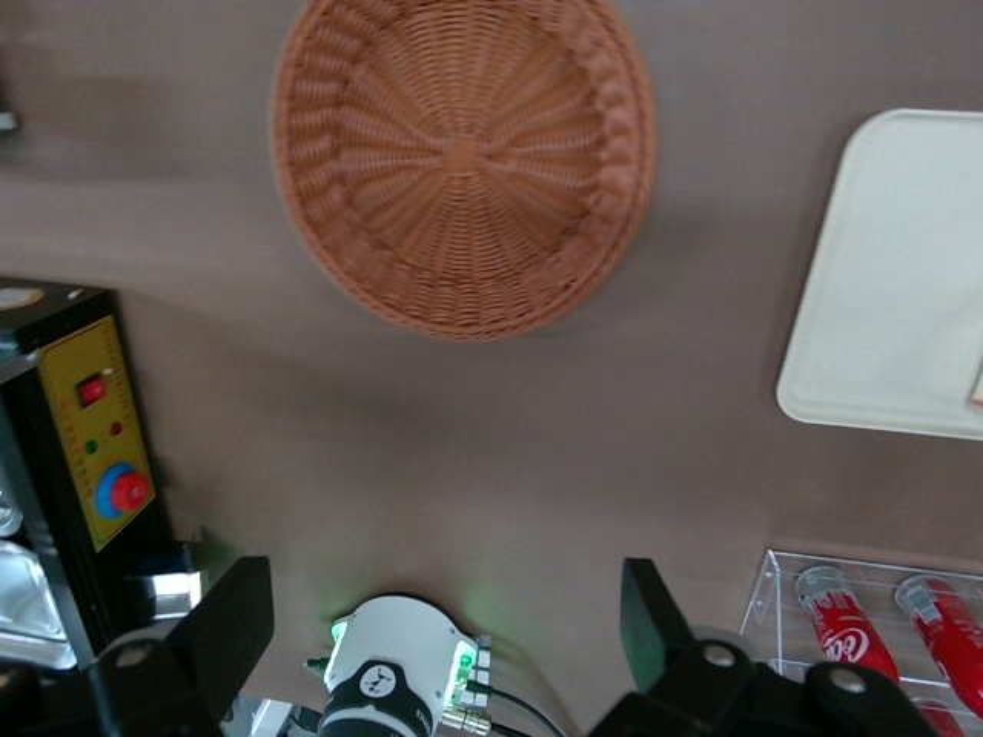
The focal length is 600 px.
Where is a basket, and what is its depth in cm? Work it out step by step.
Pixel: (466, 142)
Edges: (277, 169), (653, 169)
Span in pixels = 653 - 277 = 376 px
Real span: about 29.2 cm
Distance from the camera = focal length * real span / span in pixels = 600 * 29.2 / 376 = 46.6 cm
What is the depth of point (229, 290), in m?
0.58
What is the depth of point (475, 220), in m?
0.51
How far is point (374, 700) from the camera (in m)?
0.61
